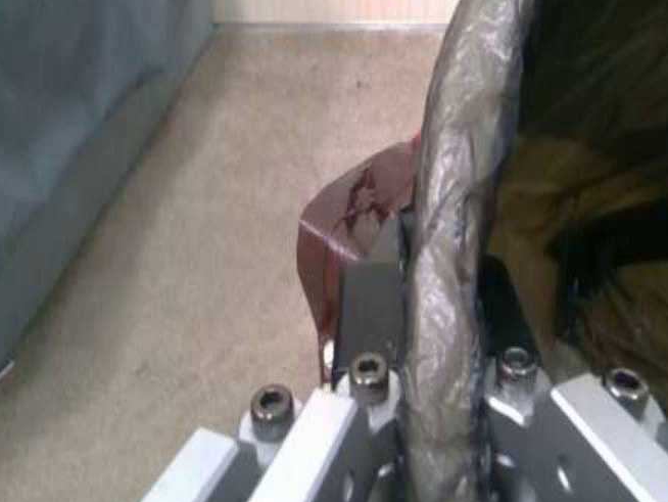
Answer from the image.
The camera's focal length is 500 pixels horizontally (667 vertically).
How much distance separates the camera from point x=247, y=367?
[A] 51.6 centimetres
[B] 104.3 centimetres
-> [A] 51.6 centimetres
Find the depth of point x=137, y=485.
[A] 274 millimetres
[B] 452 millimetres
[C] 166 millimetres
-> [B] 452 millimetres
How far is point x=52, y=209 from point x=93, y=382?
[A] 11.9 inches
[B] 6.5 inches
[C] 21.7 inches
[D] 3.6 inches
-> [B] 6.5 inches
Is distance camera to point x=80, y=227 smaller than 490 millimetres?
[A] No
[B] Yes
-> [A] No
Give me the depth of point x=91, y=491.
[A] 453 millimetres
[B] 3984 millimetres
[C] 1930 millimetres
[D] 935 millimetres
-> [A] 453 millimetres
